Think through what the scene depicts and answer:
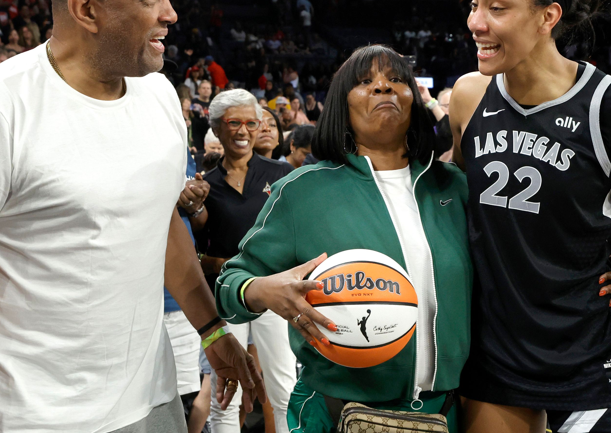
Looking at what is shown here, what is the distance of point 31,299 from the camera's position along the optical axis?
1.54 metres

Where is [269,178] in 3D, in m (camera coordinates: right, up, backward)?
(-0.17, 0.18, -3.62)

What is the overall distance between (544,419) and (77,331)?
120cm

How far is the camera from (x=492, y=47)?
1.90 m

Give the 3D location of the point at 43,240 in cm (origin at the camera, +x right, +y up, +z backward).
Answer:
(-51, -5, -154)

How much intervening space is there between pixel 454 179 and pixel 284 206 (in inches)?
18.5

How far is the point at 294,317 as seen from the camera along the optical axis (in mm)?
1764

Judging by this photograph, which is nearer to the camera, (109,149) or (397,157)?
(109,149)

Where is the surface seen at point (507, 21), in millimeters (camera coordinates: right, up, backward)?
(491, 474, -1869)

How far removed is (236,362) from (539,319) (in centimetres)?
77

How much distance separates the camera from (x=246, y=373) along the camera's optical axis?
1.99 meters

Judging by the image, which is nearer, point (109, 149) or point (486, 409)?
point (109, 149)

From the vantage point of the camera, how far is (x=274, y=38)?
16692mm

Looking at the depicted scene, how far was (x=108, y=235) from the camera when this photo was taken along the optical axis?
1.58 metres

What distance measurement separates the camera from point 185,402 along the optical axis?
417 cm

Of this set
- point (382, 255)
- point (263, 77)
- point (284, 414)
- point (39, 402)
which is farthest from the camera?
point (263, 77)

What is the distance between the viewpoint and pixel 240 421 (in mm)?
3946

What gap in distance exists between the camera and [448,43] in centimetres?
1730

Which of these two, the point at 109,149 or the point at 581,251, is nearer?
the point at 109,149

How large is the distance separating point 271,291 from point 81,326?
423 mm

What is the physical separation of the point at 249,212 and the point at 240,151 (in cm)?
30

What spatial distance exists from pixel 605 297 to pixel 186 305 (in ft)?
3.47

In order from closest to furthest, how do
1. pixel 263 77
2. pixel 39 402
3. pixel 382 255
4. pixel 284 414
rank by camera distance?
pixel 39 402 → pixel 382 255 → pixel 284 414 → pixel 263 77
